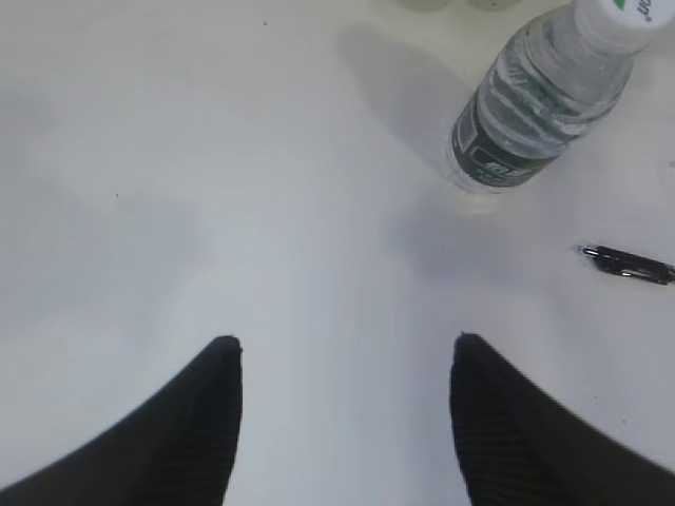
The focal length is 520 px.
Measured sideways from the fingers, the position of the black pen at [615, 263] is 177 mm to the right.
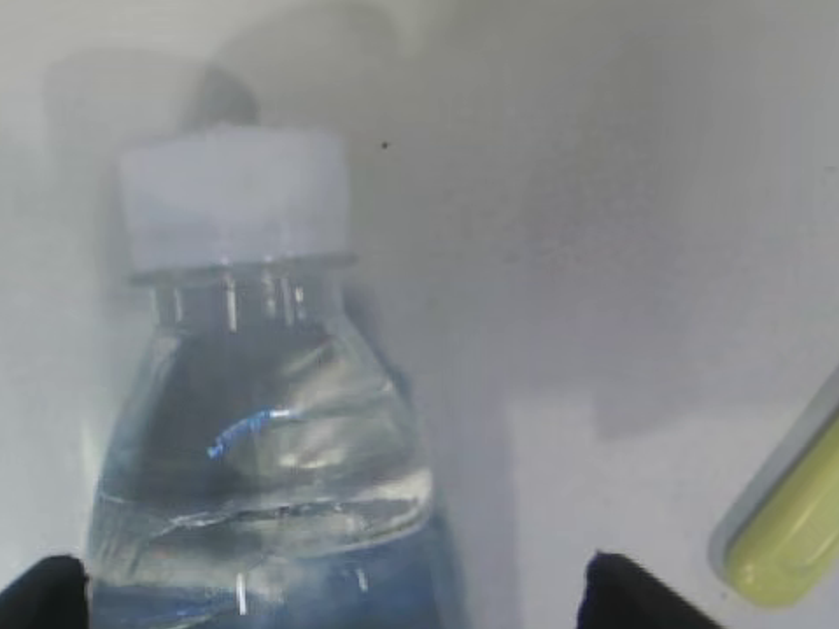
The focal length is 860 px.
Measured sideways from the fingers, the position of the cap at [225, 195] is 14 mm to the left.
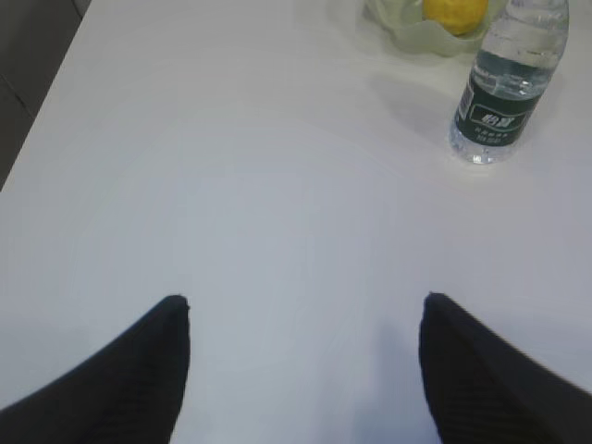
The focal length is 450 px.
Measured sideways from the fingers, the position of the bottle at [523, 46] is 155 mm to the right.
